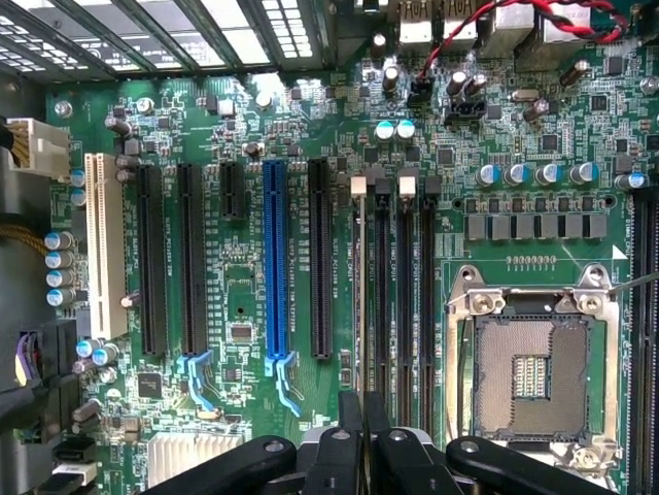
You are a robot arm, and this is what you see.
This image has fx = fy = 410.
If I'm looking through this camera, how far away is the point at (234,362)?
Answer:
It's 198 mm away.
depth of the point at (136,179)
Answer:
Roughly 188 mm from the viewpoint.
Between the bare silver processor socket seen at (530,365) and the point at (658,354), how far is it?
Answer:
Straight line: 56 mm.
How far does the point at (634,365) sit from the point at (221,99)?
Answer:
It's about 227 mm.
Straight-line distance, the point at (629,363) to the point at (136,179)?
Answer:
Looks like 241 mm.
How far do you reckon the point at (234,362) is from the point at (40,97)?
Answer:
Just about 163 mm.
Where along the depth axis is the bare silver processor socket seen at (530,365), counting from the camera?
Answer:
Roughly 185 mm from the viewpoint.
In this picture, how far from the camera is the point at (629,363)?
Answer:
About 182 mm.
